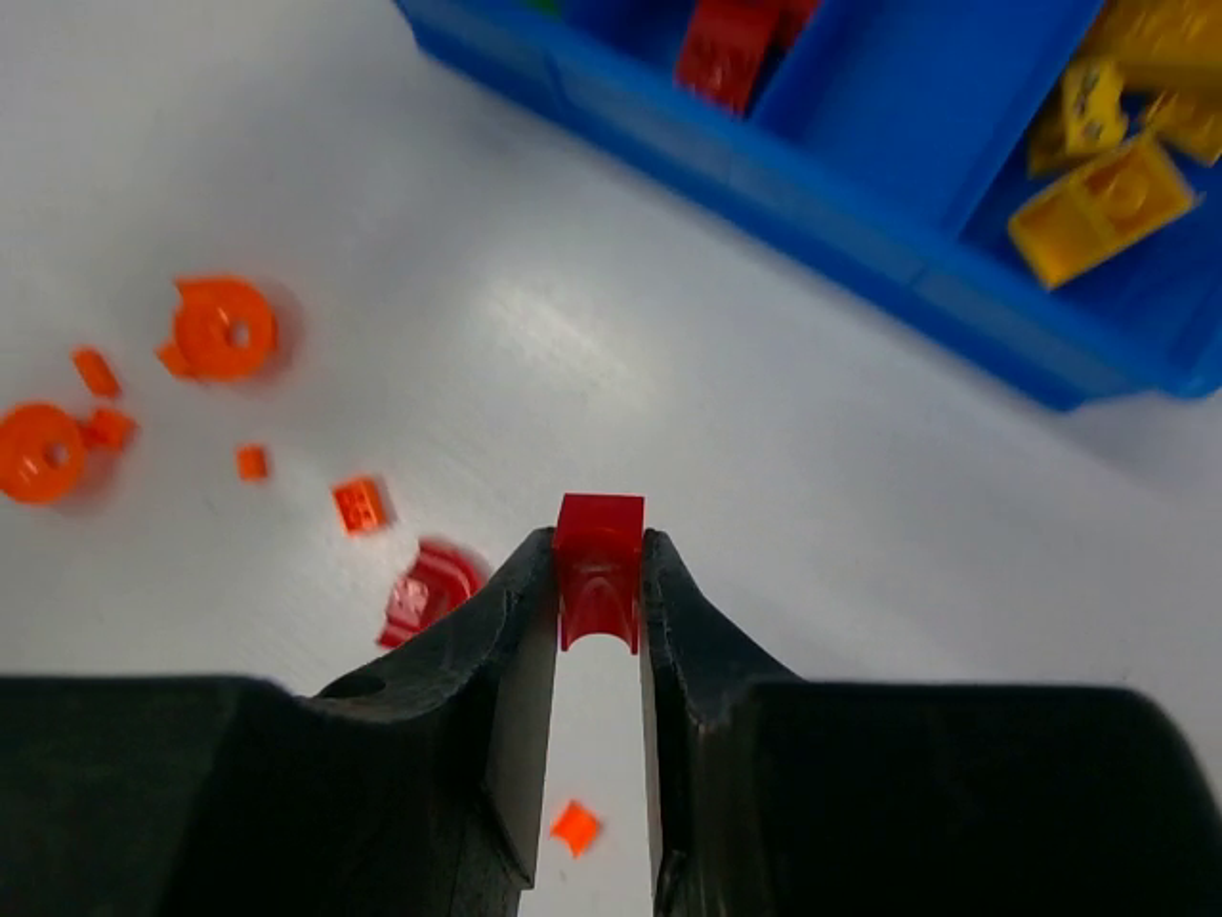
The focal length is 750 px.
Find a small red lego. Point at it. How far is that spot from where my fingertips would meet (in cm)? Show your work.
Where the fingertips would meet: at (598, 548), depth ≈ 14.9 cm
Small red lego: at (600, 530), depth ≈ 13.0 cm
Forward = object depth − fingertip depth = 13.0 − 14.9 = -1.9 cm
Right of the fingertips ≈ 0.1 cm
Down from the fingertips ≈ -0.5 cm
Distance = √(forward² + right² + down²) = √((-1.9)² + 0.1² + (-0.5)²) = 2.0 cm
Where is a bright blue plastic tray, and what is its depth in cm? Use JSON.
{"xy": [871, 161], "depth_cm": 32.2}
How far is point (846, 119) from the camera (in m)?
0.324
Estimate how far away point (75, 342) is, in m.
0.360
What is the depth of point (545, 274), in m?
0.338
